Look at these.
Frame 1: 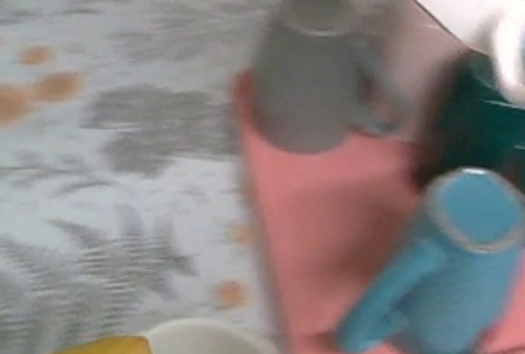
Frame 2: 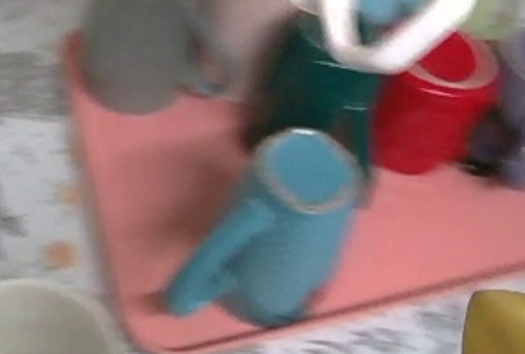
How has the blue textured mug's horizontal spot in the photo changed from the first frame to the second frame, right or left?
Left
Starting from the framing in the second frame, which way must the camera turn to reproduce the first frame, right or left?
Left
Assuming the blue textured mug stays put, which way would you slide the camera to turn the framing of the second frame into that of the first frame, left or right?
Left
